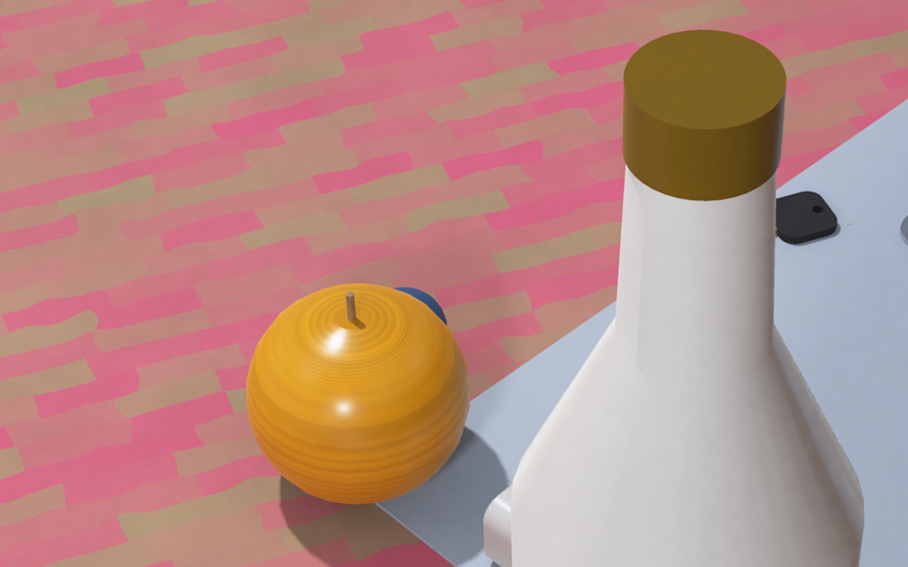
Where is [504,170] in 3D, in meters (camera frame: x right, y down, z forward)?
(0.019, -0.041, 0.909)

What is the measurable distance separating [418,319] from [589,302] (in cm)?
10.9

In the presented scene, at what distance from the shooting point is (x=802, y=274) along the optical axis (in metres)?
0.860

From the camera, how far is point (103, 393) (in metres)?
0.830

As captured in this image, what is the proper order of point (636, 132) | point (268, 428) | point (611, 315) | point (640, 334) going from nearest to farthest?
1. point (636, 132)
2. point (640, 334)
3. point (268, 428)
4. point (611, 315)

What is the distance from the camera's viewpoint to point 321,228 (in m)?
0.888

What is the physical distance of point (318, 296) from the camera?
0.770 meters

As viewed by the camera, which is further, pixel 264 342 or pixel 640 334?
pixel 264 342

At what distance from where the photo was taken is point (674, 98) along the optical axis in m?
0.453

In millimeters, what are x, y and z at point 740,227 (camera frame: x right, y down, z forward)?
(54, -11, 464)

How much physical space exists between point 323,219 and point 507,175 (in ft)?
0.230

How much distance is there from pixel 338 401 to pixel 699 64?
305 millimetres

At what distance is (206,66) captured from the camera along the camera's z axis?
0.962m

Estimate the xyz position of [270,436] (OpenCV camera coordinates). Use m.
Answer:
(-0.056, 0.047, 0.758)

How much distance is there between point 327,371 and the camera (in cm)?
74.6

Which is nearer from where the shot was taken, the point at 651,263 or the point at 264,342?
the point at 651,263

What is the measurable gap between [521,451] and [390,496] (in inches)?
2.15

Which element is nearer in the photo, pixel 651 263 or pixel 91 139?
pixel 651 263

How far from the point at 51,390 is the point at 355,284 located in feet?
0.406

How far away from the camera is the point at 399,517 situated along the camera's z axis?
78.2 centimetres

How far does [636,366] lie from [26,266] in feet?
1.412

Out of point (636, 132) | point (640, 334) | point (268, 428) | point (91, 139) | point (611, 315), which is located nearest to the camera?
point (636, 132)

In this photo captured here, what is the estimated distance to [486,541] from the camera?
29.82 inches
